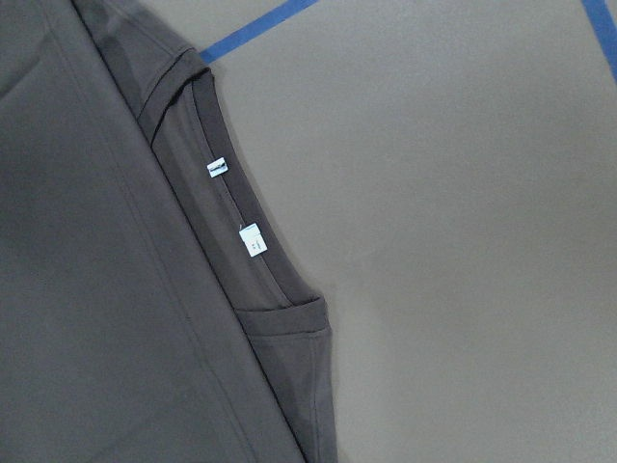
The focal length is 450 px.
Work out how far the spot at pixel (592, 211) is from the camera's viewpoint.
A) 0.419 m B) 0.240 m
B
Does the spot at pixel (246, 68) fall at a range of less than 0.4 m from the camera?
A) No B) Yes
B
Give the 3D distance separating the spot at pixel (463, 156) and the spot at pixel (459, 20).
A) 0.077 m B) 0.053 m
A
